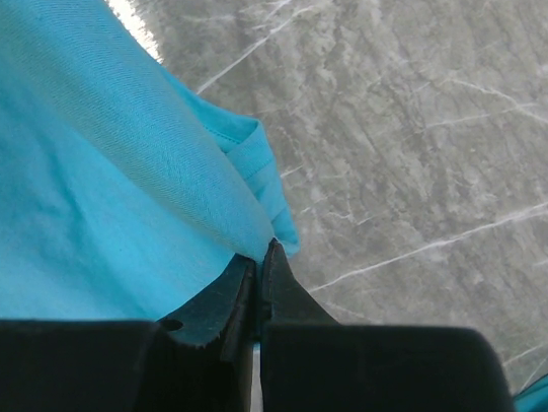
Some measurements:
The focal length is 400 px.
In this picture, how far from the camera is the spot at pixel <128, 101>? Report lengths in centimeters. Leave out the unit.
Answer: 11.9
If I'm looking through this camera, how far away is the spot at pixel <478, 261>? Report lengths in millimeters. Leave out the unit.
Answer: 272
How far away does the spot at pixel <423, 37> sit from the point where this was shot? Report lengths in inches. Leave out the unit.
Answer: 9.0
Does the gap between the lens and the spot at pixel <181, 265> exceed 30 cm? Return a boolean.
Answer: false
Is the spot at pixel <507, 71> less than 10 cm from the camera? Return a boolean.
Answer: false
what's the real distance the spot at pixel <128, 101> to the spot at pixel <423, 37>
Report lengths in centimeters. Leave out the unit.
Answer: 18.4
